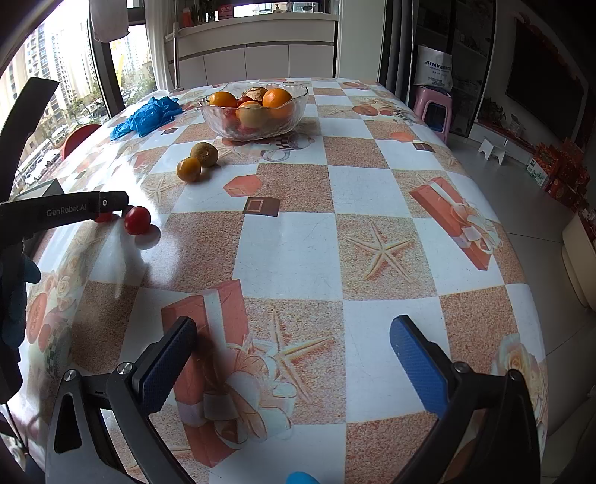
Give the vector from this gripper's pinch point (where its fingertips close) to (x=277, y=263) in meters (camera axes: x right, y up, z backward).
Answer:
(-0.010, 0.031, -0.007)

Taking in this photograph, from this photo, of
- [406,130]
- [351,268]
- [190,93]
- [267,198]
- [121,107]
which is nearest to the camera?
[351,268]

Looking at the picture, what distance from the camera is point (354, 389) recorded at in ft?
0.31

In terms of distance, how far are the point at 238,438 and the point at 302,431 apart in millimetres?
30

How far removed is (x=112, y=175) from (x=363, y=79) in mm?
1462

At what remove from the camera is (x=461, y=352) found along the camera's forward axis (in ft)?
0.32

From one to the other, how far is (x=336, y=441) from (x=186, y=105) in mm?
535

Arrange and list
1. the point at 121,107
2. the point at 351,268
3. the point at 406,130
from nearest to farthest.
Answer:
the point at 351,268 < the point at 406,130 < the point at 121,107

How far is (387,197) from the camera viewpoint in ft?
0.56

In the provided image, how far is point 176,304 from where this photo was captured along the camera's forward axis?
119 millimetres

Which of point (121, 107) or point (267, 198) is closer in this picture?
point (267, 198)

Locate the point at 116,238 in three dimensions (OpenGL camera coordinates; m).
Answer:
(-0.149, 0.014, -0.151)

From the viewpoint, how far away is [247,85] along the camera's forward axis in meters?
0.25

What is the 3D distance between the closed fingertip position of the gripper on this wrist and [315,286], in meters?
0.02

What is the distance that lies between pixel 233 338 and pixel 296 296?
1.60 inches

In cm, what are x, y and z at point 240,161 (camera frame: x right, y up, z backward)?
(-5.1, 9.1, -20.6)

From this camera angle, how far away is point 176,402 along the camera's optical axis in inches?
3.42

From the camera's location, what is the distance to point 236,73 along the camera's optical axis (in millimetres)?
1145

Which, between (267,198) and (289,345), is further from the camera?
(267,198)

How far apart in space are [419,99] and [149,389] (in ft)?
5.69

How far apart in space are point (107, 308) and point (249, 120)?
0.20m

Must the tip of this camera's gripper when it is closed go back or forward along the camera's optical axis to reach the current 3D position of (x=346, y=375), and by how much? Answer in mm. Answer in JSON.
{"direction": "back", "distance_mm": 31}

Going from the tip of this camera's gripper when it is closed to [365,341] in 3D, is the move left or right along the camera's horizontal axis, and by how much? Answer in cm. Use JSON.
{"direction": "right", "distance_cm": 3.6}

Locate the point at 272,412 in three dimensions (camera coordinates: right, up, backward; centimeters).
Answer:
(-0.9, -7.4, -8.8)

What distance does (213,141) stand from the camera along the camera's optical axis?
23.8 cm

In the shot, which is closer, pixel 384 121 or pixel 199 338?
pixel 199 338

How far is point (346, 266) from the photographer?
0.14 meters
